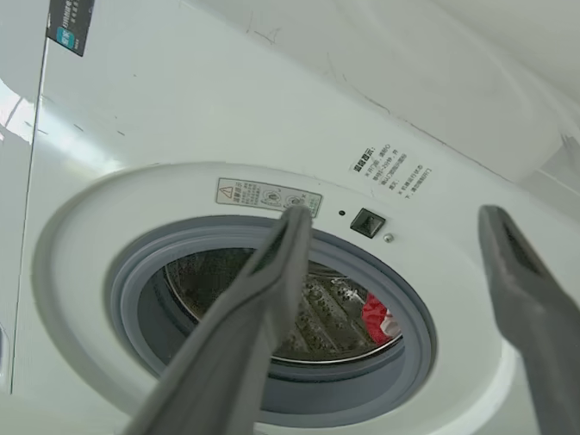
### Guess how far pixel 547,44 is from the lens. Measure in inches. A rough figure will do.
Somewhere near 27 inches.

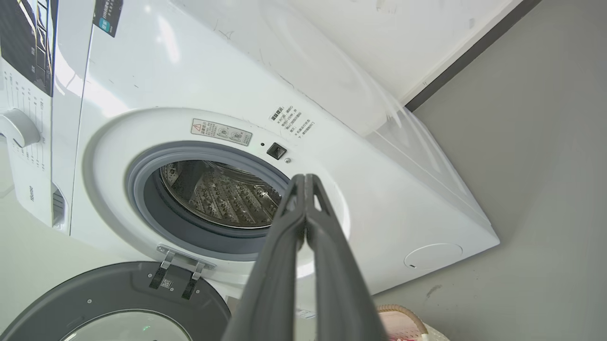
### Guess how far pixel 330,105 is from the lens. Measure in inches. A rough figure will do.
Somewhere near 12 inches.

